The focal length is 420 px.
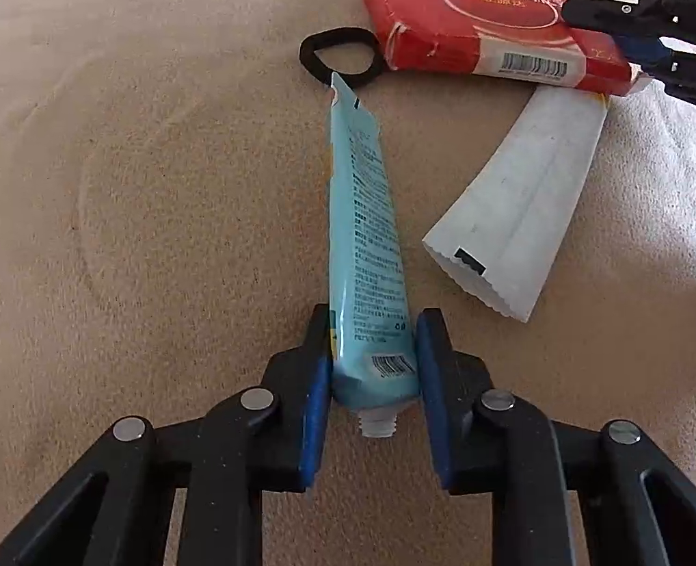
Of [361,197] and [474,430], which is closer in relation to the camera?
[474,430]

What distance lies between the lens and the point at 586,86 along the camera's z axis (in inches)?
6.61

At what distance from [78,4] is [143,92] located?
4.00 inches

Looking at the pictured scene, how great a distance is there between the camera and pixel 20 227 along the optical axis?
0.392 feet

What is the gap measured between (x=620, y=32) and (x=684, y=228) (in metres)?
0.10

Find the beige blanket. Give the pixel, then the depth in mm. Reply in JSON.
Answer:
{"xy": [133, 206], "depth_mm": 129}

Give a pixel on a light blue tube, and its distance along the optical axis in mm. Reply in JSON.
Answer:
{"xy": [365, 232], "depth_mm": 125}

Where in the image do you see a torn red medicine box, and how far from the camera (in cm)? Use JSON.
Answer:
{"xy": [481, 30], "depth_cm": 15.0}

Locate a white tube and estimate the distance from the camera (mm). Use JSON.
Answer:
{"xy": [522, 206], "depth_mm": 129}

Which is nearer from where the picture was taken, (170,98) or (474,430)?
(474,430)

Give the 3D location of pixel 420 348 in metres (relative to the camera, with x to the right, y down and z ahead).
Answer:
(0.018, 0.017, 0.106)

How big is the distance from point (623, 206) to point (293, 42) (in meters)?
0.17

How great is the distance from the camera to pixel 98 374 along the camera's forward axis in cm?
11.0

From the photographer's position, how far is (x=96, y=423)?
0.346 ft

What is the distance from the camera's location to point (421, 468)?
114 millimetres

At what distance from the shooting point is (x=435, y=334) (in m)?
0.10

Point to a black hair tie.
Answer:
[339, 54]

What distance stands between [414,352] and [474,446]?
0.04m

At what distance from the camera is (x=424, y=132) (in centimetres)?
15.5

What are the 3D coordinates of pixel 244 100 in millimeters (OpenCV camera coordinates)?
(-41, -69, 149)

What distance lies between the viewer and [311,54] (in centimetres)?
15.2

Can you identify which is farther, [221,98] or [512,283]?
[221,98]
